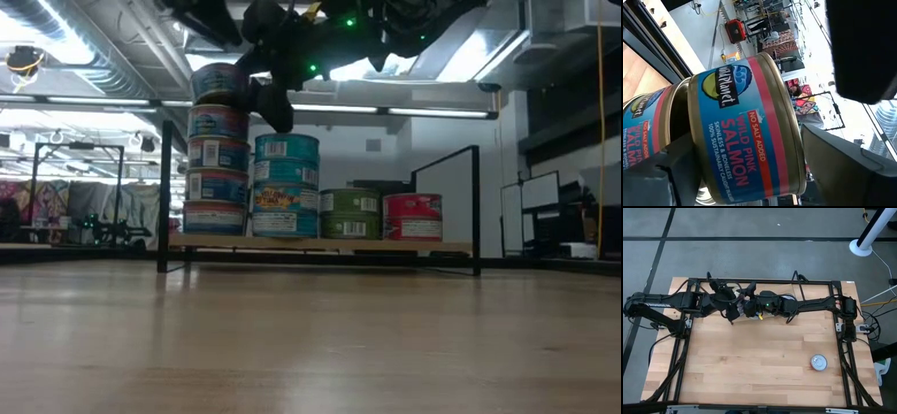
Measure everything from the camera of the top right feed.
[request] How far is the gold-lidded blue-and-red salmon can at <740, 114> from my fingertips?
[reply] ~2.7 centimetres
